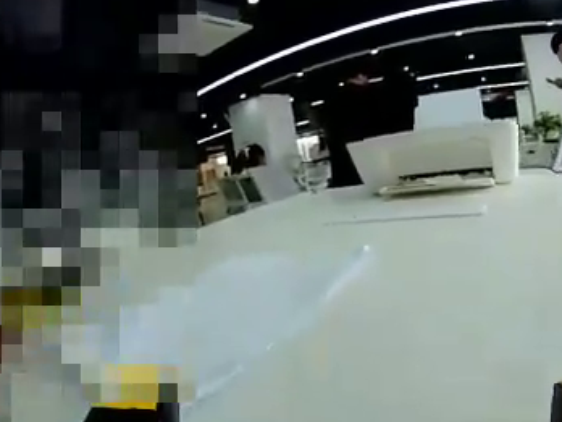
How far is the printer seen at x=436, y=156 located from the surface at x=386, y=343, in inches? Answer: Approximately 26.7 inches
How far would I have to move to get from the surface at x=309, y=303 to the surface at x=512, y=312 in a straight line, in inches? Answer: Approximately 6.4 inches
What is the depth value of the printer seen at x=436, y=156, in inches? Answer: Approximately 29.6 inches
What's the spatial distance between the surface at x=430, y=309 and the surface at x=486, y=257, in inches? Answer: Approximately 4.3 inches
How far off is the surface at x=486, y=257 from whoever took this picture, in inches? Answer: Approximately 10.9 inches
